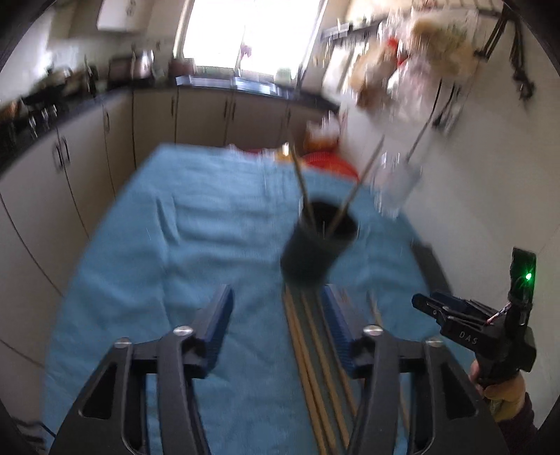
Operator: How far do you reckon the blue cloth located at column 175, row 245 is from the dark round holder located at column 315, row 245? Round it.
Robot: 20 cm
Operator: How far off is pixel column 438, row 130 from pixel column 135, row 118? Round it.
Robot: 173 cm
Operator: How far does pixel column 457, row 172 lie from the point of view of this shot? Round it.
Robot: 46 cm
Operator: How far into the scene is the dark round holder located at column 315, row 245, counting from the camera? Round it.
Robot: 25 cm
